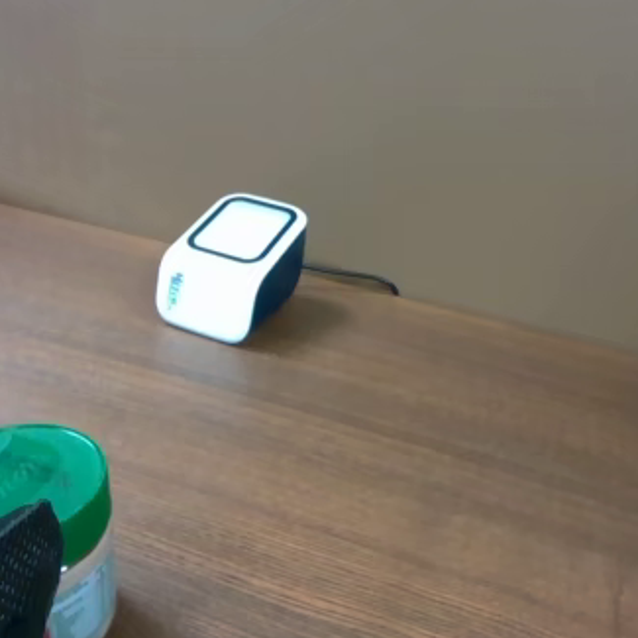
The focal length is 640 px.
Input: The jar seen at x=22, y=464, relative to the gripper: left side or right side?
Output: left
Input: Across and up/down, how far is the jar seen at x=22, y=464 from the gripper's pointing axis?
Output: left: 13 centimeters and down: 9 centimeters
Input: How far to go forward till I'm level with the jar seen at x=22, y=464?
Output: approx. 13 centimeters
